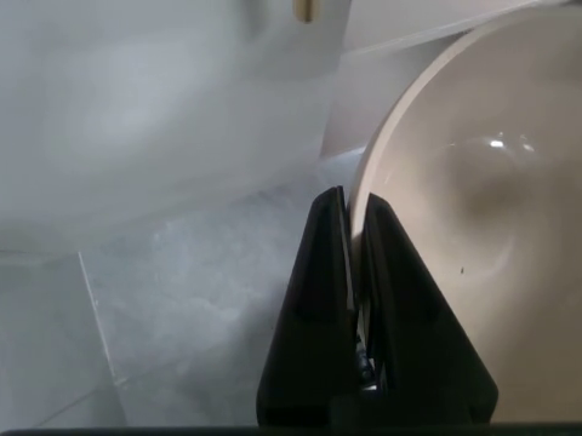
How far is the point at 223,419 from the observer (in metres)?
0.719

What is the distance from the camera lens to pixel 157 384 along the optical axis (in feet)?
2.342

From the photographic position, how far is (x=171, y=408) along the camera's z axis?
71.3cm

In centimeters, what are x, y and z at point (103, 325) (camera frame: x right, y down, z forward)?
(-32.8, 19.0, 71.4)

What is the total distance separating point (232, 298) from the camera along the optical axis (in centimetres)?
73.4

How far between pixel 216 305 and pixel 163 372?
0.148 m

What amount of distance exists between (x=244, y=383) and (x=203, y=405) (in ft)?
0.269

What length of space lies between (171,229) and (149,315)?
15.9 cm

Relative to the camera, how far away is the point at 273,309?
2.420 ft

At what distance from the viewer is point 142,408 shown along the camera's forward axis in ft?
2.333

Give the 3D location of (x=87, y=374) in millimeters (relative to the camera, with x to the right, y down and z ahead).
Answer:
(-330, 257, 660)

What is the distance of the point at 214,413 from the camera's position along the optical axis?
2.347 ft

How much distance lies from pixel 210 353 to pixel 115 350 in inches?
6.42

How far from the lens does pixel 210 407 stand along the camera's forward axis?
71.6 cm

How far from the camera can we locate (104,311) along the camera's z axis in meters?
0.715

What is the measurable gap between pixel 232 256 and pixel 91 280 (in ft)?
0.812

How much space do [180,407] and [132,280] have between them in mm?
244

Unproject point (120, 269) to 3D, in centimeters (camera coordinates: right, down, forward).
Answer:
(-30.2, 9.2, 72.3)
